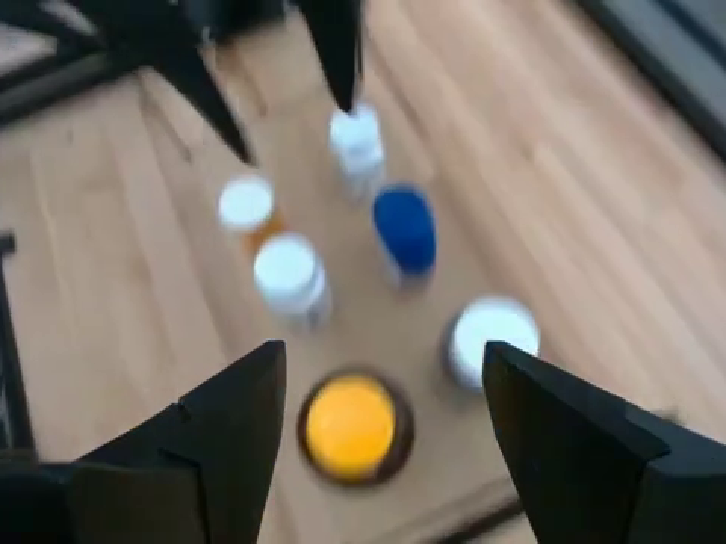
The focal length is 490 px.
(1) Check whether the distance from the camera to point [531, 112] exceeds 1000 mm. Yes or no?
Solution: No.
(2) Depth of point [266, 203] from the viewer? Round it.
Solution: Looks like 39 cm.
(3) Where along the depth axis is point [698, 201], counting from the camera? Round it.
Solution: The camera is 49 cm from point [698, 201].
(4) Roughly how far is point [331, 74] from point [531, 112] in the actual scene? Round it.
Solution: Around 38 cm.
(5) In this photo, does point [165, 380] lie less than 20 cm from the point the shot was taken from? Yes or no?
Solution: No.
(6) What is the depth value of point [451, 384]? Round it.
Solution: Estimated at 40 cm.
